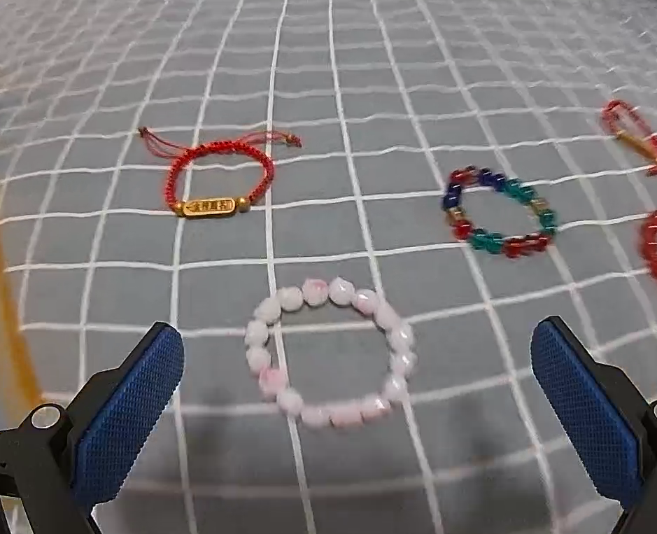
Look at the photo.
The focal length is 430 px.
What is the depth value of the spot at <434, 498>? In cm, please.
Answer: 15.3cm
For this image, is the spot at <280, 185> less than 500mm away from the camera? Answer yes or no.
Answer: Yes
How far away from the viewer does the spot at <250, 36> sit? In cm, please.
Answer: 35.0cm
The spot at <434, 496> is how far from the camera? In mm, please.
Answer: 153mm
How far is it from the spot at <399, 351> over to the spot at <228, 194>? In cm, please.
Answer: 13.0cm
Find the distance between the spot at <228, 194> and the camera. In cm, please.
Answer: 24.0cm
